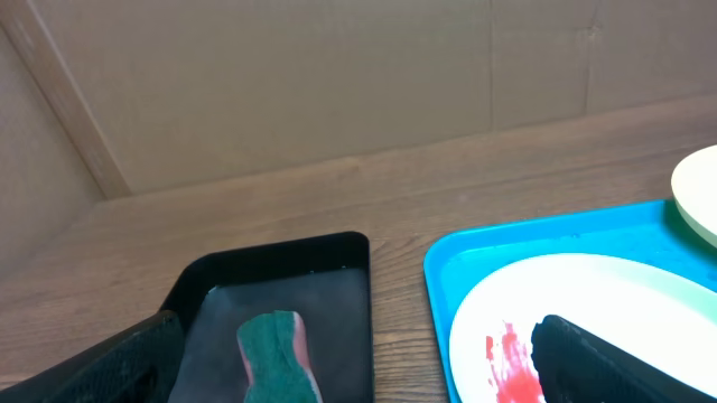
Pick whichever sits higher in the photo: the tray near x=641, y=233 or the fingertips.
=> The tray near x=641, y=233.
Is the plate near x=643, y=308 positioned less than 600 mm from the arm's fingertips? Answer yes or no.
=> Yes
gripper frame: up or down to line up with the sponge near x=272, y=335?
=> Down.
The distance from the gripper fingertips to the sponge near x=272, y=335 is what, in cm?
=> About 20.5 cm.
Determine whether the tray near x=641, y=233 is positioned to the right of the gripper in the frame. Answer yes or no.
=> Yes
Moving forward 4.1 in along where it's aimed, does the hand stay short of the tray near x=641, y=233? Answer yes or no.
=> Yes
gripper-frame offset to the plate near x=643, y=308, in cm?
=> Right: 20.6 cm / down: 11.1 cm / forward: 13.0 cm.
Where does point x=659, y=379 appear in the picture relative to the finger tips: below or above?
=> Below.
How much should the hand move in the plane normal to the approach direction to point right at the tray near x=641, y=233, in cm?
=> Right: 25.8 cm / down: 9.8 cm.
